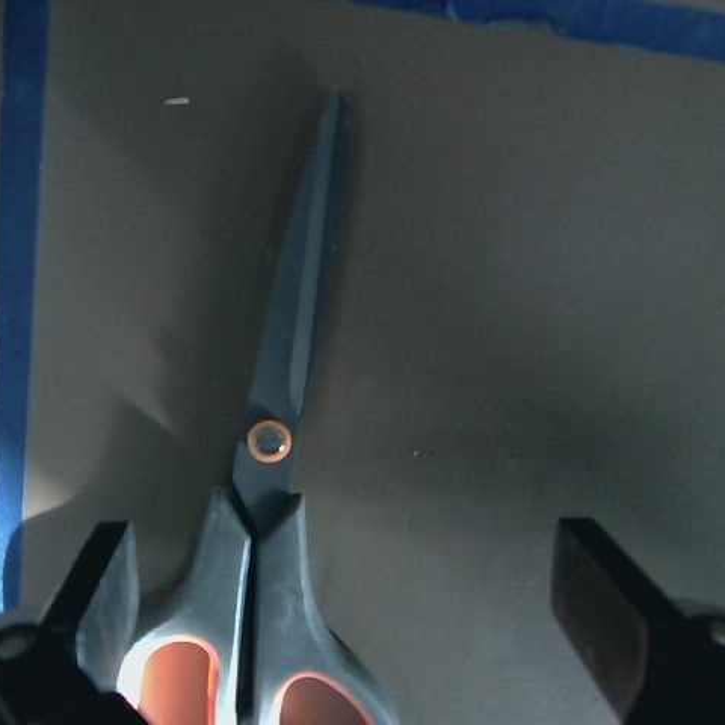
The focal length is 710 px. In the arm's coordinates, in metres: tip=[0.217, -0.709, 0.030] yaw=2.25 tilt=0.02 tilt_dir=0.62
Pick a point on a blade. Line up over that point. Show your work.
Blade: pixel (275, 399)
Going straight down, the gripper lands at: (339, 489)
Error right in the image: about -0.016 m
Error up in the image: about 0.026 m
Image right, in the arm's axes = (cos(yaw), sin(yaw)) = (cos(2.25), sin(2.25)) = (-0.628, 0.778)
Image up, in the arm's axes = (-sin(yaw), cos(yaw)) = (-0.778, -0.628)
Move = error right * image right + error up * image up = -0.016 * (-0.628, 0.778) + 0.026 * (-0.778, -0.628) = (-0.010, -0.029) m
New position = tip + move = (0.217, -0.709) + (-0.010, -0.029) = (0.207, -0.738) m
Length of the move = sqrt((-0.010)^2 + (-0.029)^2) = 0.031 m
Lined up to begin with (within 0.02 m)? 0.031 >= 0.02, so no
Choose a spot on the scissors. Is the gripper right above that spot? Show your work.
Scissors: pixel (239, 648)
Going straight down, the gripper lands at: (339, 489)
Error right in the image: about -0.026 m
Error up in the image: about -0.037 m
Image right, in the arm's axes = (cos(yaw), sin(yaw)) = (cos(2.25), sin(2.25)) = (-0.628, 0.778)
Image up, in the arm's axes = (-sin(yaw), cos(yaw)) = (-0.778, -0.628)
Move = error right * image right + error up * image up = -0.026 * (-0.628, 0.778) + (-0.037) * (-0.778, -0.628) = (0.045, 0.003) m
New position = tip + move = (0.217, -0.709) + (0.045, 0.003) = (0.262, -0.706) m
Length of the move = sqrt(0.045^2 + 0.003^2) = 0.045 m
Lined up (within 0.02 m)? 0.045 >= 0.02, so no
